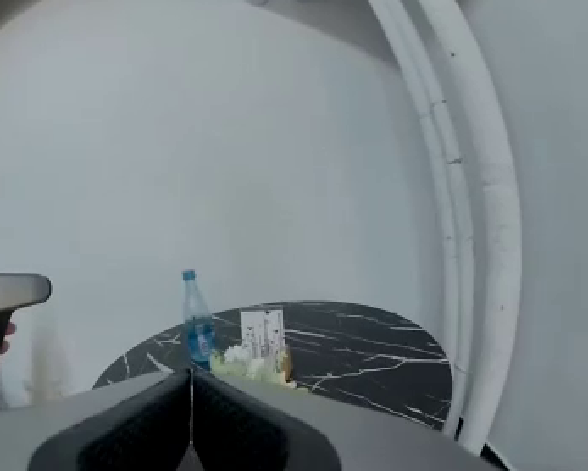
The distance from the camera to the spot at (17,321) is 0.737 m.
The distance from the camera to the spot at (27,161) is 0.741 m.
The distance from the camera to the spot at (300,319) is 0.764 m.
